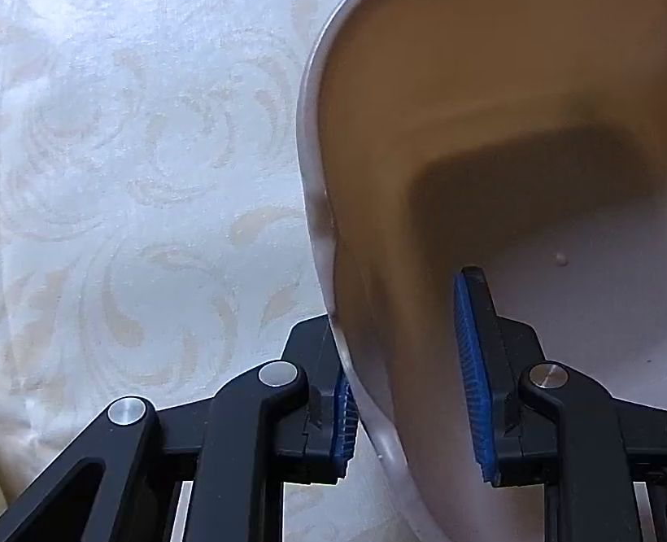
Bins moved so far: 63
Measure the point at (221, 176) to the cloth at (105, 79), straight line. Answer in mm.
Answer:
55
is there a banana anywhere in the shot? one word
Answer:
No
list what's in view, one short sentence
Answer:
There's a plastic tub, a patterned tablecloth and two black gripper fingers with blue pads.
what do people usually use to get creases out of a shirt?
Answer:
A clothes iron
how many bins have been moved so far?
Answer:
63 bins
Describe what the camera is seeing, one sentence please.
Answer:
A black gripper with blue finger pads is straddling the rim of a pinkish plastic tub that sits on a white cloth with a beige swirl pattern.
